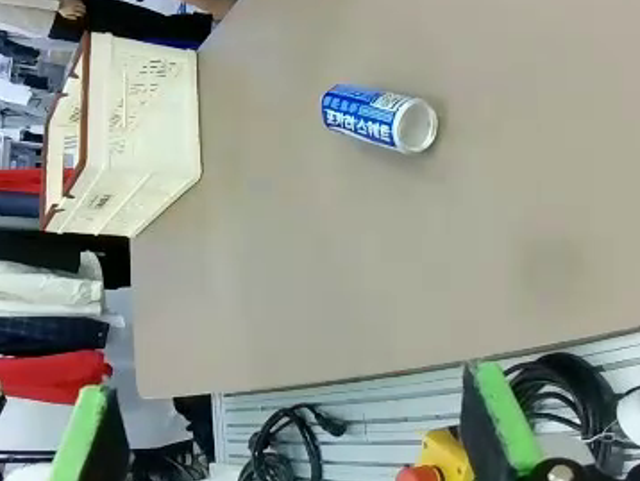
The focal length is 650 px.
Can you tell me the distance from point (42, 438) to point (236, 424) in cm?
171.5

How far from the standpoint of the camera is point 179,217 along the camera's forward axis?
112.6 cm

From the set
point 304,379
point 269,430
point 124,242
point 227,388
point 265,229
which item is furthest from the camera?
point 124,242

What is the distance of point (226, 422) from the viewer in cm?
126.0

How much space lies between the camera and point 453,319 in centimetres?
55.8

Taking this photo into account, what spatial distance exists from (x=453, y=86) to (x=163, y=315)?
31.00 inches

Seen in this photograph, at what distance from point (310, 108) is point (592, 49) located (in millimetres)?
399

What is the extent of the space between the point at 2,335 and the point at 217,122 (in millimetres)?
1527

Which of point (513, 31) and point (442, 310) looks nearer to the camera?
point (513, 31)

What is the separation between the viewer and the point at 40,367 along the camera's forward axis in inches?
85.49

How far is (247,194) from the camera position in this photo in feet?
2.96

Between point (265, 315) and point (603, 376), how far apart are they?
1.464 feet

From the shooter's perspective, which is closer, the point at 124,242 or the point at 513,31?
the point at 513,31

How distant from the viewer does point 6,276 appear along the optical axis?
2005 mm

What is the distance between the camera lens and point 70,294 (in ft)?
6.89

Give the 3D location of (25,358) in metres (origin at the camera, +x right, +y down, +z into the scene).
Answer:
(-1.070, 0.446, 2.152)

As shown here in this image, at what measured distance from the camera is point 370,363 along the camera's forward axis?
65.2 cm

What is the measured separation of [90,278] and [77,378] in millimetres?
397

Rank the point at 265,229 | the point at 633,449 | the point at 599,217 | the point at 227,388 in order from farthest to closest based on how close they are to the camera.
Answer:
the point at 227,388
the point at 265,229
the point at 633,449
the point at 599,217

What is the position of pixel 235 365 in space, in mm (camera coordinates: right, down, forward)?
(-123, 183, 916)

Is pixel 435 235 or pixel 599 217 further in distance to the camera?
pixel 435 235

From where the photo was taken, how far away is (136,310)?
1.30 metres

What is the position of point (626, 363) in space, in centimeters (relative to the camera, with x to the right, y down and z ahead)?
(28.0, 11.6, 53.5)
